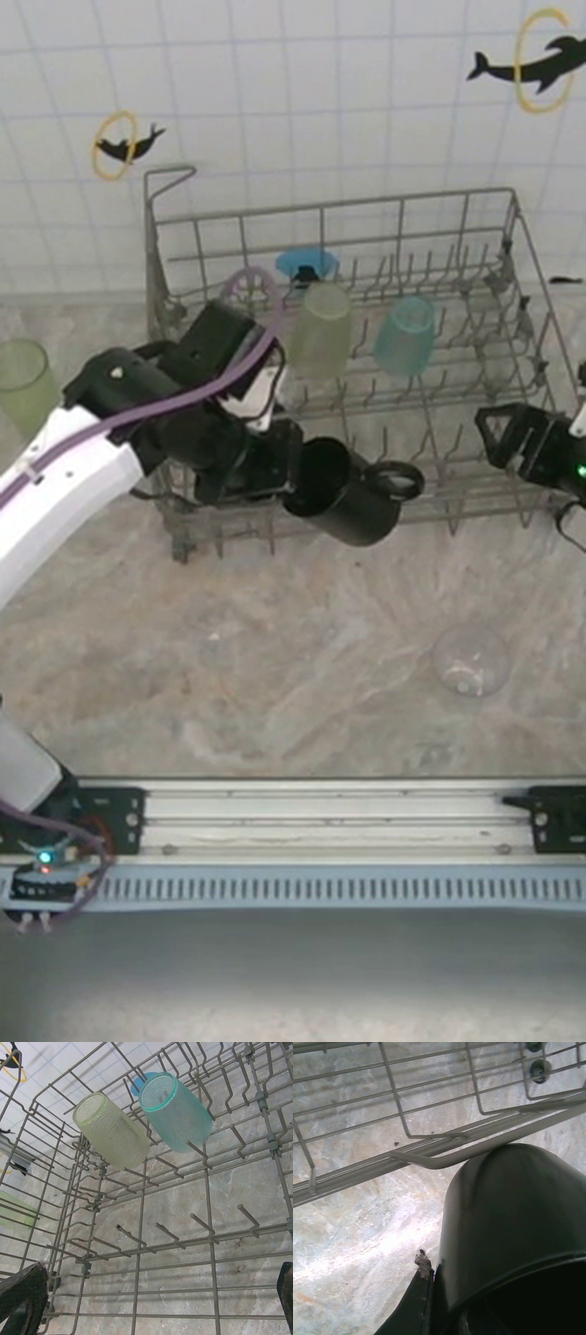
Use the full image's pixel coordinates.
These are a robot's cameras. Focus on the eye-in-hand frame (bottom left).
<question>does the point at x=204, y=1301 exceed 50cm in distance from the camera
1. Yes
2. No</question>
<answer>2.</answer>
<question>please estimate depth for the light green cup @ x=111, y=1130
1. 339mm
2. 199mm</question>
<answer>1.</answer>
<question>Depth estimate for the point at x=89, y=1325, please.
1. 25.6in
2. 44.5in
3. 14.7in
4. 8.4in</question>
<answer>3.</answer>
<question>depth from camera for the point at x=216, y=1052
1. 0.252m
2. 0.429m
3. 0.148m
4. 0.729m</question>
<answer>2.</answer>
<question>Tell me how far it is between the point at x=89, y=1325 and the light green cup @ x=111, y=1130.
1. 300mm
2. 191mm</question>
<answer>1.</answer>
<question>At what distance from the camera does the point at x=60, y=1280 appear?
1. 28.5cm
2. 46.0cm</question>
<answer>2.</answer>
